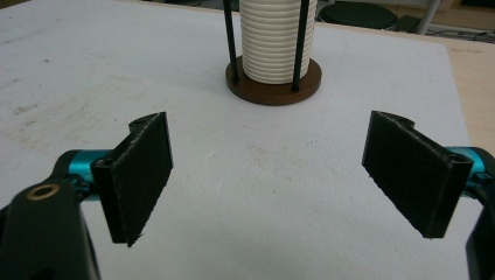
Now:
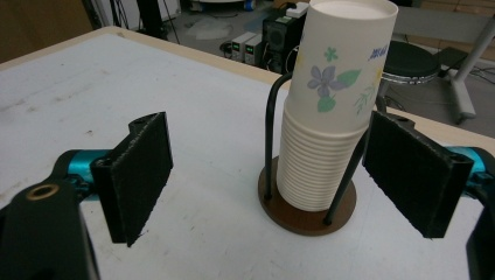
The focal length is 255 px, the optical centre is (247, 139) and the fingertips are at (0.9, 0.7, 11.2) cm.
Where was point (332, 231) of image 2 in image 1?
[301, 99]
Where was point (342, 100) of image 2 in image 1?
out of view
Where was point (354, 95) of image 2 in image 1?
out of view
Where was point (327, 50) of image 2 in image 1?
out of view
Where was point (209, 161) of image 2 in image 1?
[175, 68]
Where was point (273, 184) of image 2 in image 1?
[240, 71]
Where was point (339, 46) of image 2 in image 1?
out of view
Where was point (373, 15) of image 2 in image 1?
out of view
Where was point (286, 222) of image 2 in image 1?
[255, 95]
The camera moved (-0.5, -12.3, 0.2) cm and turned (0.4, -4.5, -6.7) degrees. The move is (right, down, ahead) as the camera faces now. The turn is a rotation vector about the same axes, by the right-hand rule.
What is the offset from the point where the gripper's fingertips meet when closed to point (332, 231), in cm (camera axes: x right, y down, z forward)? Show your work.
Match in image 1: (301, 99)
Lens distortion: small
Corrected for the turn = (301, 99) rotated by (-0.4, 4.5, 6.7) degrees = (327, 108)
Disparity in y = 108 - 231 = -123 px
Pixels from centre = 108 - 139 = -31 px
Depth = (focal length * move down - pixels from centre * move ahead) / disparity = (255 * (-12.3) - (-31) * 0.2) / (-123) = (-3136.5 - (-6.2)) / (-123) = -3130.3 / (-123) = 25.4 cm
Right of the camera = (x - centre x) * depth / focal length = (332 - 247) * 25.4 / 255 = 8.5 cm
Down from the camera = (y - centre y) * depth / focal length = (231 - 139) * 25.4 / 255 = 9.2 cm
Offset = (right, down, depth) - fingertips = (8.5, 9.2, 25.4) - (0.9, 0.7, 11.2) = (7.6, 8.5, 14.2) cm
Would closing now pinch that exact spot? no
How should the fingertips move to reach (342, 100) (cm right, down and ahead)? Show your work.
Match in image 1: out of view, so can't triangulate
Depth by eye ~ 16.9 cm
Right of the camera = (x - centre x) * depth / focal length = (342 - 247) * 16.9 / 255 = 6.3 cm
Down from the camera = (y - centre y) * depth / focal length = (100 - 139) * 16.9 / 255 = -2.6 cm
Offset = (right, down, depth) - fingertips = (6.3, -2.6, 16.9) - (0.9, 0.7, 11.2) = (5.4, -3.3, 5.7) cm
Would closing now pinch that exact spot? no
